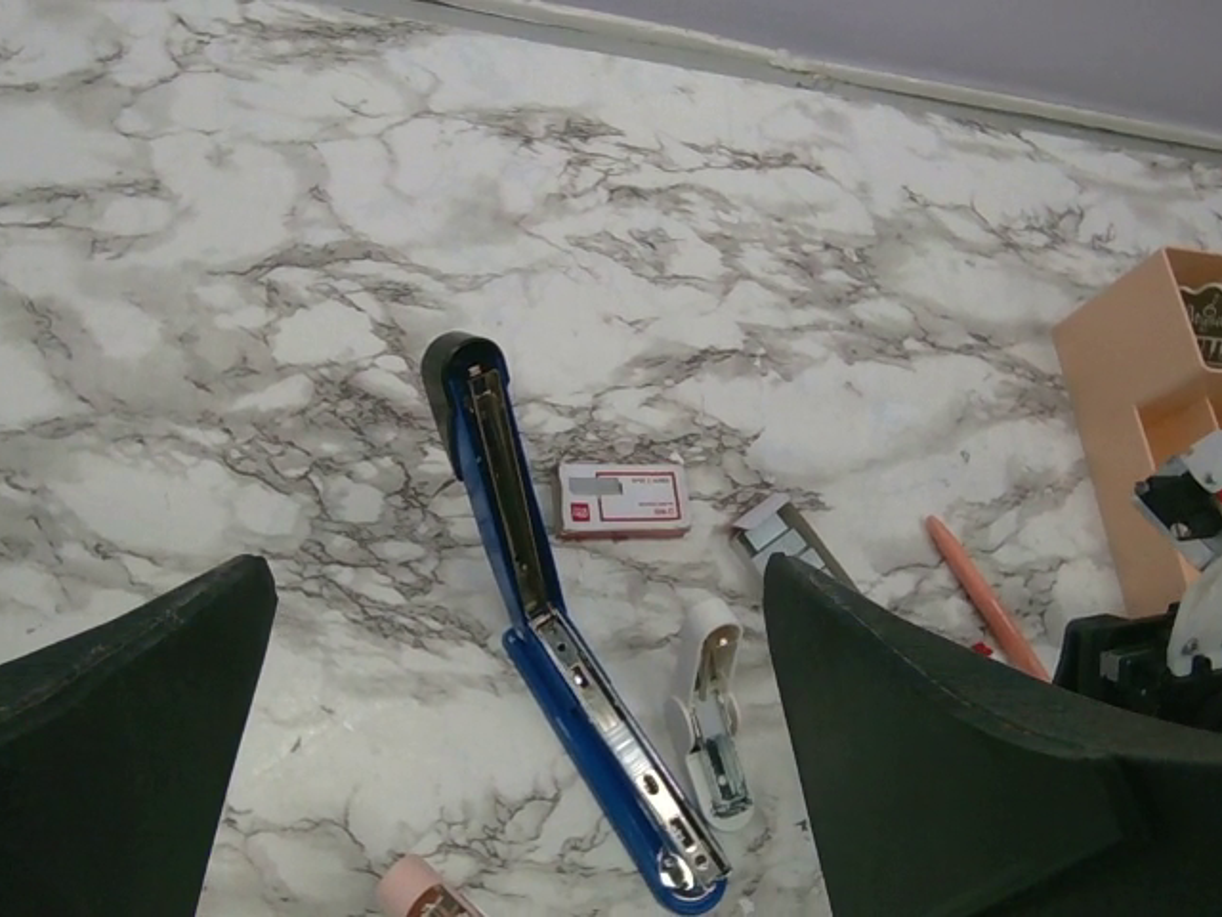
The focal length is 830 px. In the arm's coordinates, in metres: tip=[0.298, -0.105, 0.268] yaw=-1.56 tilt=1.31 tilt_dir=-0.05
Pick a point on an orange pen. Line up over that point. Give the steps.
Orange pen: pixel (1001, 621)
Spot straight below the gripper: (424, 743)
Offset right in the picture ≈ 0.308 m
Offset up in the picture ≈ 0.066 m
Picture right, in the arm's axes = (cos(yaw), sin(yaw)) = (cos(-1.56), sin(-1.56)) = (0.011, -1.000)
Picture up, in the arm's axes = (-sin(yaw), cos(yaw)) = (1.000, 0.011)
Move = offset right * picture right + offset up * picture up = 0.308 * (0.011, -1.000) + 0.066 * (1.000, 0.011) = (0.069, -0.307) m
New position = tip + move = (0.298, -0.105) + (0.069, -0.307) = (0.367, -0.412) m
Length of the move = sqrt(0.069^2 + (-0.307)^2) = 0.315 m
Lined up already (within 0.02 m)? 0.315 >= 0.02, so no
